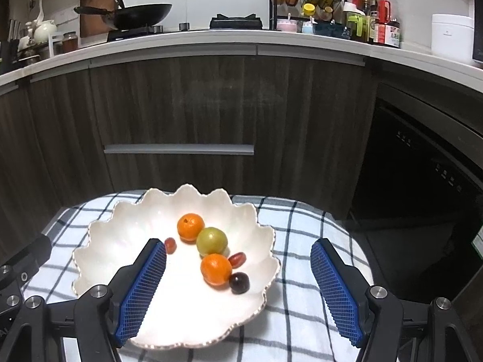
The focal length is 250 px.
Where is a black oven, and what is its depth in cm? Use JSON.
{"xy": [436, 178], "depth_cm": 42.1}
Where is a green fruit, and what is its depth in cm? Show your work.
Position in the image: (211, 241)
Opposite edges: (195, 243), (227, 239)
Size in pixels = sqrt((227 - 195)^2 + (243 - 239)^2) = 32 px
Physical size: about 4.7 cm
Depth = focal length * physical size / size in pixels = 250 * 4.7 / 32 = 36.7 cm
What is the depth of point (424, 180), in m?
0.47
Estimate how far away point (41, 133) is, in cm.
83.8
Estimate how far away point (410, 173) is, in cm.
53.0
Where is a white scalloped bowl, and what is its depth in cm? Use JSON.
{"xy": [106, 259], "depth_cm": 32.7}
